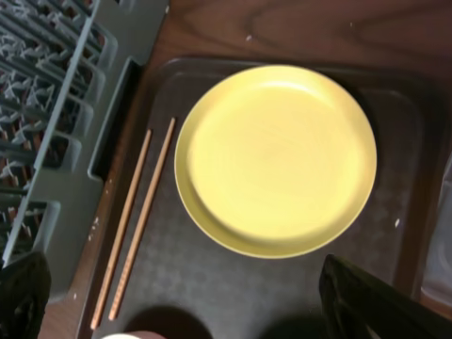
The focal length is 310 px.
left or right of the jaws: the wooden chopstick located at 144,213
The answer is left.
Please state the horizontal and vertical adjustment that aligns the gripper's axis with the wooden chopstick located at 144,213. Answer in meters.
You'd move 0.043 meters left and 0.121 meters down.
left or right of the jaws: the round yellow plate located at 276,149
The answer is right.
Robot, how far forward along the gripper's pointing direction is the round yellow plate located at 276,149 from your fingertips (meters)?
0.215 meters forward.
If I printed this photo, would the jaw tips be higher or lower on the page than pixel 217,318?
The jaw tips are higher in the photo.
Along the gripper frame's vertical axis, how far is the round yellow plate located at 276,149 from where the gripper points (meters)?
Shift 0.039 meters down.
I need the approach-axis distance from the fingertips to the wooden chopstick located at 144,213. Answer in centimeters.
22.4 centimeters from the fingertips.
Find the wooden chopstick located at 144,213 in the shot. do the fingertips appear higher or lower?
In the shot, the fingertips appear lower than the wooden chopstick located at 144,213.
